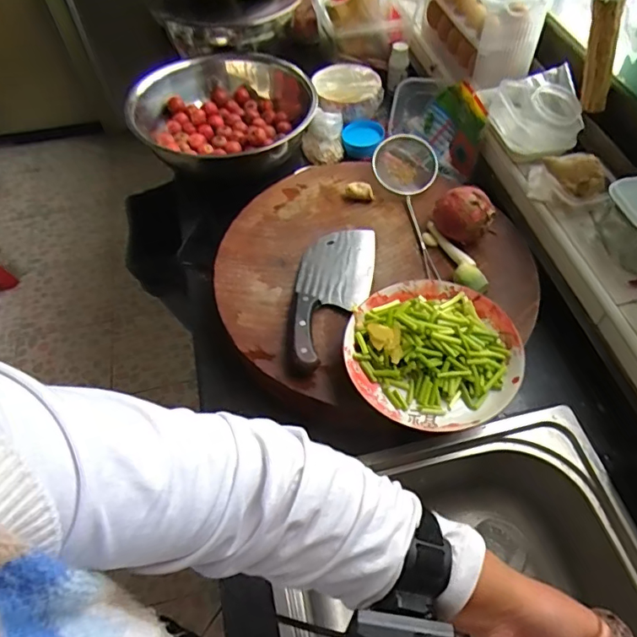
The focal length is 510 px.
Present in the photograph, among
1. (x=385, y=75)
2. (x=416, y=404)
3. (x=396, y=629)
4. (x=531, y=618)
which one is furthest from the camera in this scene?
(x=385, y=75)

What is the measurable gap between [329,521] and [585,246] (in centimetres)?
51.7

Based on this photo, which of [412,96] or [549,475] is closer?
[549,475]

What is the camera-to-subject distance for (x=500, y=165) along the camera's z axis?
74.0 cm

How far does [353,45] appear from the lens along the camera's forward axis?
0.986m

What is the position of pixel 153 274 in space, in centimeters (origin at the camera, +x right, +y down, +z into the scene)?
(-28.3, -7.5, 89.1)

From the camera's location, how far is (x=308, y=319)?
2.019 feet

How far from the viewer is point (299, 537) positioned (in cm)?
31.8

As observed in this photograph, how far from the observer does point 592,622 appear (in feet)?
1.160

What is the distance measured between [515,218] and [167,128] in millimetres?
588

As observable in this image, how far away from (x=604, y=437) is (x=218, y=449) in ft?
1.573

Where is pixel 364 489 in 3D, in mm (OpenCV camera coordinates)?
(31, 117, 340)

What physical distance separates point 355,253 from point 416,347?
7.46 inches

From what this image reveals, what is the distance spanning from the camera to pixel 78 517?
22.0 cm

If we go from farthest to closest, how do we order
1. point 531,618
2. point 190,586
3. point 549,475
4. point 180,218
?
point 190,586 → point 180,218 → point 549,475 → point 531,618

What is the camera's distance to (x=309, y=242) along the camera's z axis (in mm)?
719

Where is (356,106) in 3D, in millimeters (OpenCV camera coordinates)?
(68, -371, 902)

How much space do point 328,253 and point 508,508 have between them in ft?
1.367

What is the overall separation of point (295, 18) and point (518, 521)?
40.07 inches

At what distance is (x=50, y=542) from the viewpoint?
211mm

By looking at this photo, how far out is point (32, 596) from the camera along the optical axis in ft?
0.654

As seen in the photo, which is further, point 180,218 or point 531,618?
point 180,218
